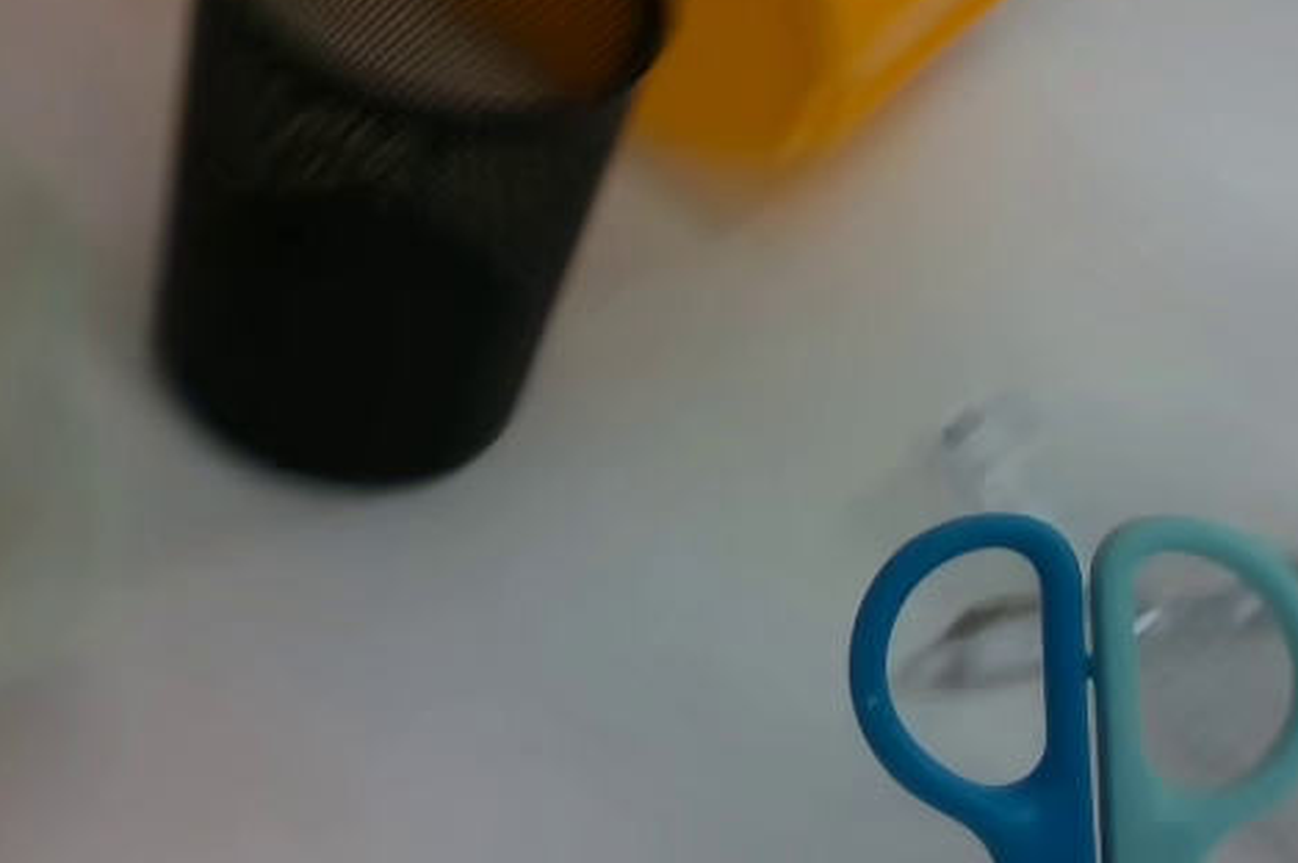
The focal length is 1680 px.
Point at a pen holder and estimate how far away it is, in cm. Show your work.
Location: (402, 159)
Edges: (182, 123), (606, 162)
Size in pixels = sqrt((606 - 182)^2 + (162 - 123)^2) = 426 px
Actual size: about 7.5 cm
Depth = focal length * actual size / size in pixels = 1680 * 7.5 / 426 = 29.6 cm
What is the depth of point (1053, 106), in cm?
51.2
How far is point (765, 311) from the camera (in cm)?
41.8
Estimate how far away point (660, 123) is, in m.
0.426
